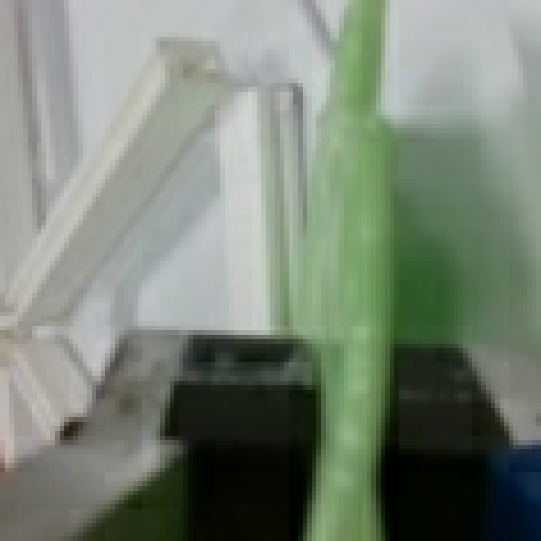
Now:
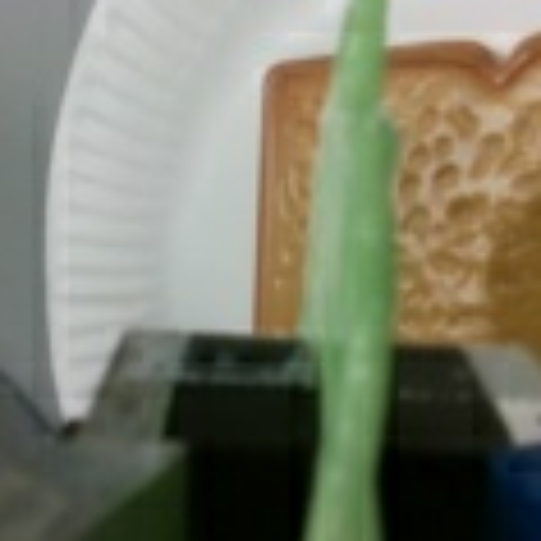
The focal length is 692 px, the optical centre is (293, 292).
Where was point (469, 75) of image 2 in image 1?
out of view
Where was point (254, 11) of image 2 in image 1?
out of view
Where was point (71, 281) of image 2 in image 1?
out of view
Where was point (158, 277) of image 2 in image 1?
out of view
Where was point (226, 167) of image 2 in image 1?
out of view
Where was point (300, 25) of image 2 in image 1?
out of view
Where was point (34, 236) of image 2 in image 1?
out of view
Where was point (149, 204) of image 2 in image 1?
out of view
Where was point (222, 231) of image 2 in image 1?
out of view
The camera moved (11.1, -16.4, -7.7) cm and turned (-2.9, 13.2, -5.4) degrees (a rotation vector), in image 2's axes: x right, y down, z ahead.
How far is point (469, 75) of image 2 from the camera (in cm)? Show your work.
Match in image 1: out of view, so can't triangulate
Depth ~ 12.8 cm
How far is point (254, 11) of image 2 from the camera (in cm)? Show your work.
Match in image 1: out of view, so can't triangulate
Depth ~ 16.8 cm
